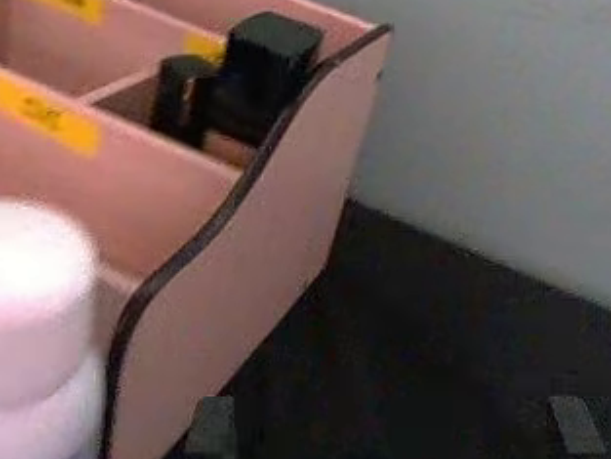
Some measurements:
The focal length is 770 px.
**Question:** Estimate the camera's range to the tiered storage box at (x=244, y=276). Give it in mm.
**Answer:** 294 millimeters

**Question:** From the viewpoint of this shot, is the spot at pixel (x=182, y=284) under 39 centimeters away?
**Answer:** yes

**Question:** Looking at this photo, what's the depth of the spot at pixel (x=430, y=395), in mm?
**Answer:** 349 millimeters

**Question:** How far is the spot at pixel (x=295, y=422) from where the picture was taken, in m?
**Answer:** 0.321 meters

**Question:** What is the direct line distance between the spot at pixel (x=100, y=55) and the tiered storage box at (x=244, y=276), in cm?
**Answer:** 12.9 centimeters

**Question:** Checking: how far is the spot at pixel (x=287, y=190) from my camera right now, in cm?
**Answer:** 29.8 centimeters

